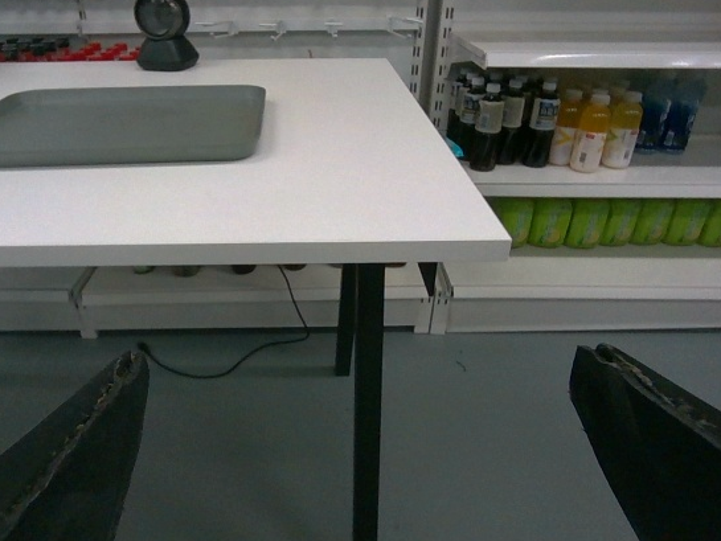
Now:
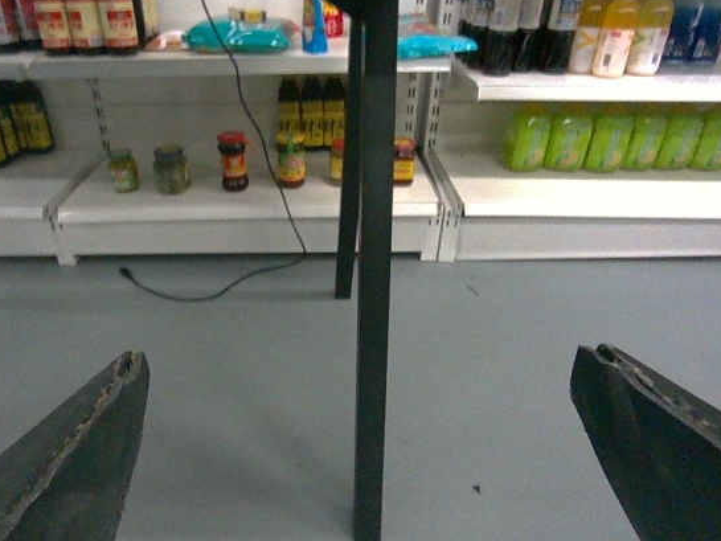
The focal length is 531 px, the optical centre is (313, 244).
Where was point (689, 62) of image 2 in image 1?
[661, 150]
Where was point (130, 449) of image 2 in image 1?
on the gripper
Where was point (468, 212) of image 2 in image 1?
[457, 294]
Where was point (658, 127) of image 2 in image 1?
[632, 209]
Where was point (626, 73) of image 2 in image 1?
[601, 166]
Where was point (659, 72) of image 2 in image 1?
[631, 164]
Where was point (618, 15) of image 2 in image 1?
[592, 118]
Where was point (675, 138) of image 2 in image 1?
[648, 218]
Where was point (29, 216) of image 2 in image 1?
[56, 299]
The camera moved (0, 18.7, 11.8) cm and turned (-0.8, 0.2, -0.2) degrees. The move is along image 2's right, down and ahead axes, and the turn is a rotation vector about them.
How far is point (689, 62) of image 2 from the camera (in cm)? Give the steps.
Same point in image 1: (661, 150)
Lens distortion: small
Corrected for the turn = (661, 150) rotated by (0.8, -0.2, 0.2) degrees = (660, 144)
Shift in y = 144 - 62 = 82 px
Pixels from centre = 144 - 244 = -100 px
Depth = (focal length * move down - pixels from centre * move ahead) / shift = (531 * 18.7 - (-100) * 11.8) / 82 = (9929.7 - (-1180)) / 82 = 11109.7 / 82 = 135.5 cm
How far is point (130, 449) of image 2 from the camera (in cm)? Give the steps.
Same point in image 1: it moves with the camera, so can't triangulate
Estimated depth ~ 9.1 cm
